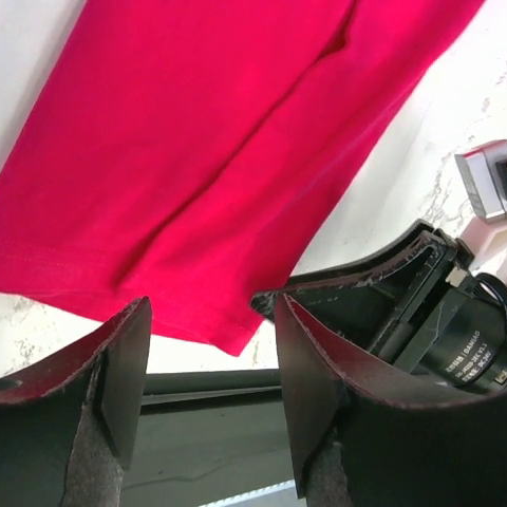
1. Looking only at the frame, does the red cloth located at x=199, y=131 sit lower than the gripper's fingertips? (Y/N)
N
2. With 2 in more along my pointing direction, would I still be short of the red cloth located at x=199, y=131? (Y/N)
Y
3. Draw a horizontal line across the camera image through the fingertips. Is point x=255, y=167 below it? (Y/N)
N
